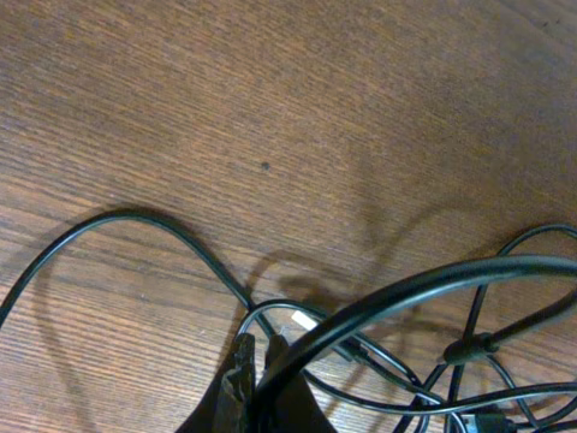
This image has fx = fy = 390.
Measured from the camera, the spot at pixel [381, 64] is 16 centimeters away.
Of the pair the spot at pixel [552, 154] and the spot at pixel [61, 315], the one farther out is the spot at pixel [552, 154].
In this image, the depth of the spot at pixel [372, 47] is roughly 16 centimeters.
Of the two, the spot at pixel [126, 363] and the spot at pixel [441, 345], the one nearest the camera is the spot at pixel [126, 363].
The range from the camera to the spot at pixel [373, 116] is 17 centimeters.
Measured point to point, the spot at pixel [372, 47] and the spot at pixel [126, 363] are 16 centimeters apart.
